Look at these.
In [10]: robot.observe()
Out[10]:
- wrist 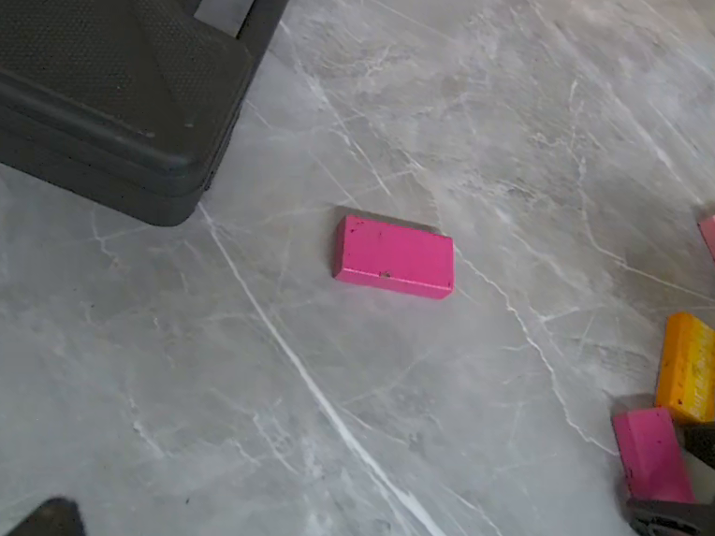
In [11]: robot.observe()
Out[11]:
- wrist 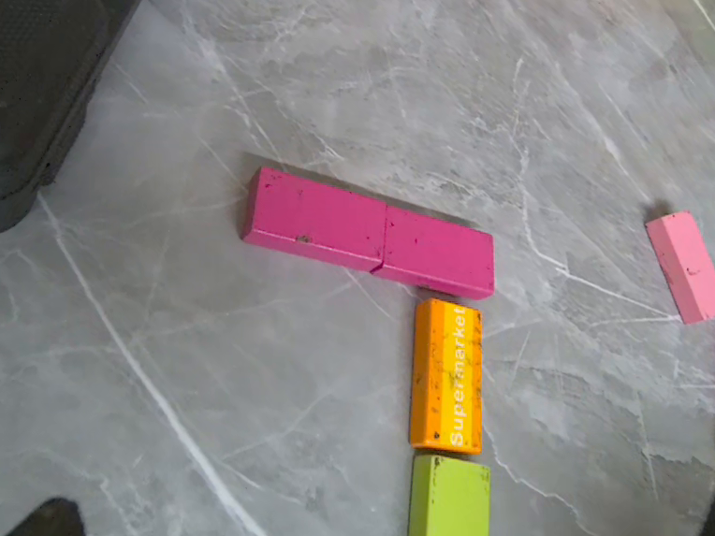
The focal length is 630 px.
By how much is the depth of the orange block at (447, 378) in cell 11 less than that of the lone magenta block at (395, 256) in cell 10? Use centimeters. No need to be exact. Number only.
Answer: 4
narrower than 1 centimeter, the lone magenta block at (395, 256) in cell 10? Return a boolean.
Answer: False
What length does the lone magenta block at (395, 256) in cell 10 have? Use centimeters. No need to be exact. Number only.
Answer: 6
